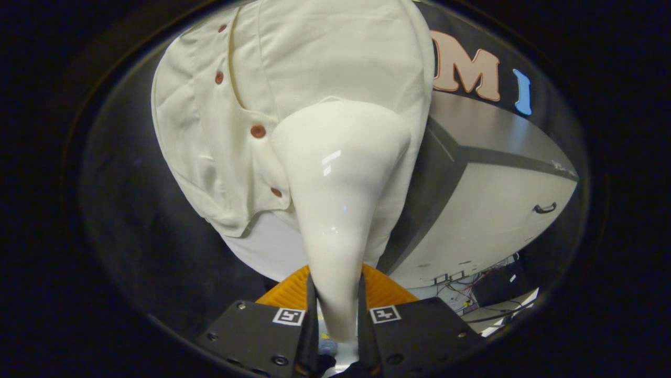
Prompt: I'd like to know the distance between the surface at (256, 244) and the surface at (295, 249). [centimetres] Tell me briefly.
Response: distance from the surface at (256, 244) to the surface at (295, 249) is roughly 7.8 centimetres

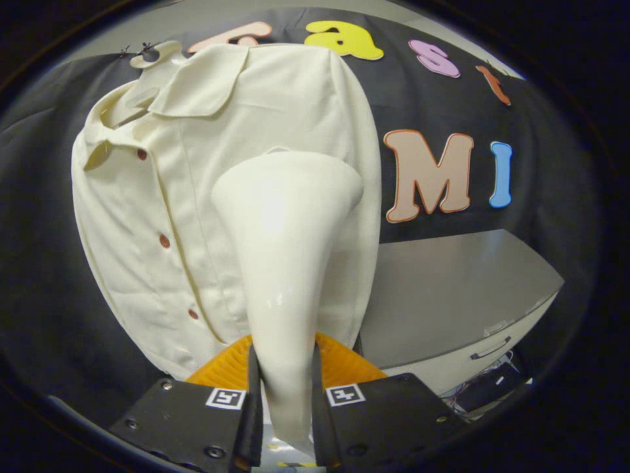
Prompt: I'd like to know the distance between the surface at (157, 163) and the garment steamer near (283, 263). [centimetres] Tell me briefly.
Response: distance from the surface at (157, 163) to the garment steamer near (283, 263) is roughly 16.5 centimetres

